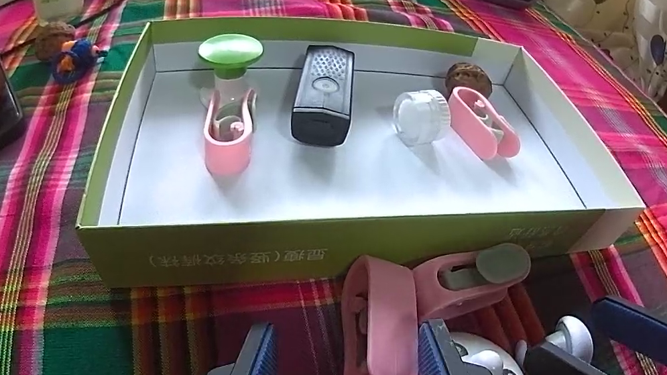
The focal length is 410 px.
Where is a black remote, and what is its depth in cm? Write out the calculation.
Pixel: (322, 95)
Opposite edges: (296, 92), (352, 100)
Size in pixels = sqrt((352 - 296)**2 + (100 - 92)**2) = 57 px
True size ~ 2.7 cm
Depth = focal length * true size / size in pixels = 410 * 2.7 / 57 = 19.4 cm
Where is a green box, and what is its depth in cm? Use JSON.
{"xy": [320, 255], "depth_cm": 14.0}
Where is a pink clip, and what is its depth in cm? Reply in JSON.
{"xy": [378, 334], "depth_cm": 12.6}
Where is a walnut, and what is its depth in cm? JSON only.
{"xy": [468, 76], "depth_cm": 23.0}
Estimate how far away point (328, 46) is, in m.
0.216
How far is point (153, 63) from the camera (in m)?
0.209
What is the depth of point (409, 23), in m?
0.309
